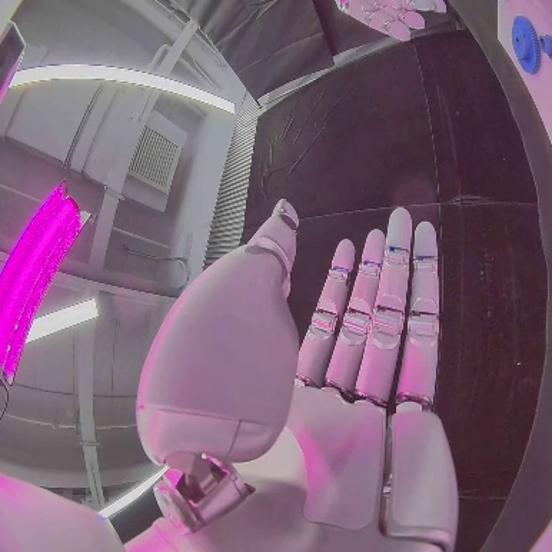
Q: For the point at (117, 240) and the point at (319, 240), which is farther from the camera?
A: The point at (117, 240).
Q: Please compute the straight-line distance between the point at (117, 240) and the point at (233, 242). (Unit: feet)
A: 4.3 ft.
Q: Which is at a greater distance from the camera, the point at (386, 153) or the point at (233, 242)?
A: The point at (233, 242).
